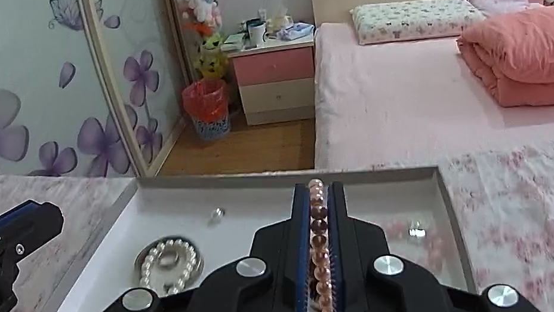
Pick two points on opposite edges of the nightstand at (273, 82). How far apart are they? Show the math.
Actual size: about 47.6 cm
Edges: (268, 37), (279, 121)
Size in the image = sqrt((279 - 268)^2 + (121 - 37)^2) = 85 px
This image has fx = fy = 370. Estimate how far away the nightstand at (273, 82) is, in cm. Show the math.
Depth = focal length * actual size / size in the image = 370 * 47.6 / 85 = 207.2 cm
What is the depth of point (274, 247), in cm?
8.9
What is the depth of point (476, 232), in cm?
29.2
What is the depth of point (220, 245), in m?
0.316
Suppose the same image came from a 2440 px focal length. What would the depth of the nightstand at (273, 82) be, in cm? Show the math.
Depth = focal length * actual size / size in the image = 2440 * 47.6 / 85 = 1366.4 cm
